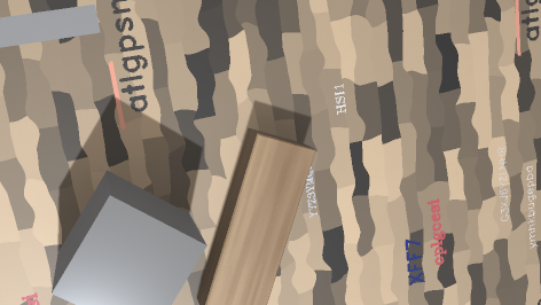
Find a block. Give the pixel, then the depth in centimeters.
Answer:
(127, 256), 20.6 centimeters

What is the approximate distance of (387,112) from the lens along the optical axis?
0.271 meters

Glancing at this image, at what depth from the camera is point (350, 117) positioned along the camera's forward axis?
26.6 centimetres

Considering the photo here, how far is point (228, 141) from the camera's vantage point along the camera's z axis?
0.251 meters

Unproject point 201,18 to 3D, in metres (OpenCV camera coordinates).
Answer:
(-0.029, -0.055, 0.238)

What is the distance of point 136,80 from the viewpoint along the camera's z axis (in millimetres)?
235

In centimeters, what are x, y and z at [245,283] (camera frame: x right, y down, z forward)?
(-1.1, 5.6, 24.8)

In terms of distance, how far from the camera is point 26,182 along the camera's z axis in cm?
22.9

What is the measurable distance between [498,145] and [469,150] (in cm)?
1.6

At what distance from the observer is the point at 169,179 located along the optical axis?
0.809 ft

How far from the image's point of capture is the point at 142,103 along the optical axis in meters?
0.237

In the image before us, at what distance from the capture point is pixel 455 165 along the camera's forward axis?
287 mm

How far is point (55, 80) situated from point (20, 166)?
0.037m
